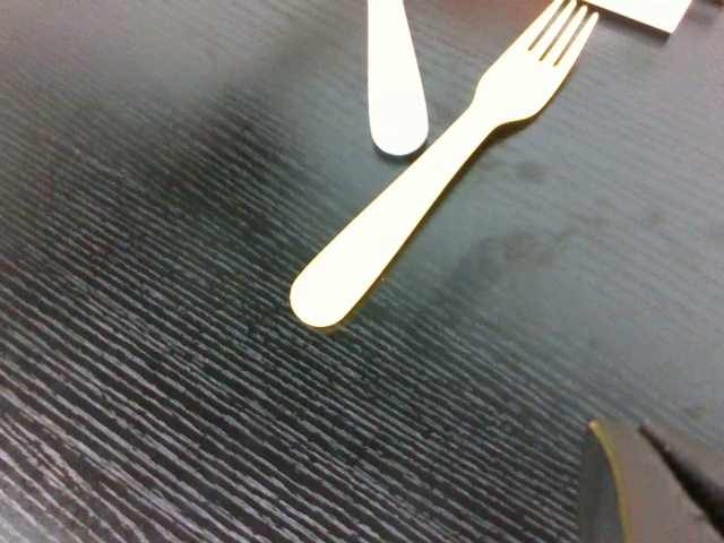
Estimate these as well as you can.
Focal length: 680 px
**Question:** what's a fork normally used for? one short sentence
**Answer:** It's used to pick up food and bring it to the mouth.

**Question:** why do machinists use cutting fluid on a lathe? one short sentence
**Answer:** It cools and lubricates the cut so the tool lasts longer and the finish is better.

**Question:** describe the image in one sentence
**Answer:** A pale yellow fork and part of a white utensil handle lie on a dark, wood-grained surface, with part of a gripper at the lower right.

**Question:** distance camera the spot at pixel x=230, y=381
**Answer:** Looks like 25.5 cm.

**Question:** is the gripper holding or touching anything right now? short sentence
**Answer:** No, the visible part of the gripper isn't holding or touching anything.

